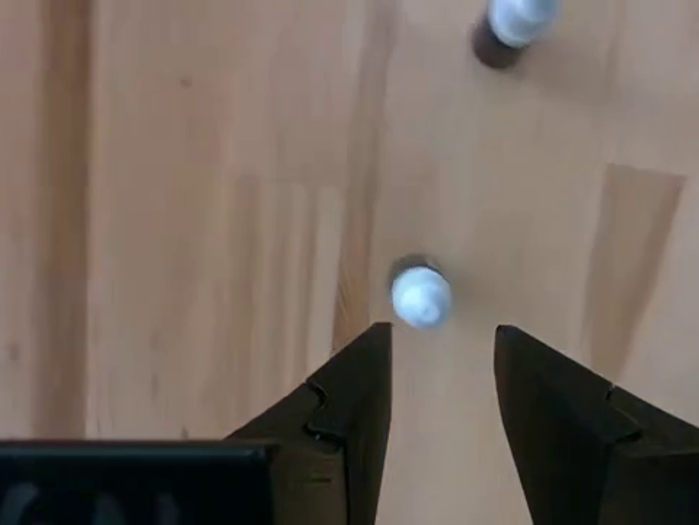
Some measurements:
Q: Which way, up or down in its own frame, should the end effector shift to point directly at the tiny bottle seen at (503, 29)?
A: up
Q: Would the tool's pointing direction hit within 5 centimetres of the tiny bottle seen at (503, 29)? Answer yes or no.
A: no
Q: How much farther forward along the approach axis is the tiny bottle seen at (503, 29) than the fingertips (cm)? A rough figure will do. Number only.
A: 5
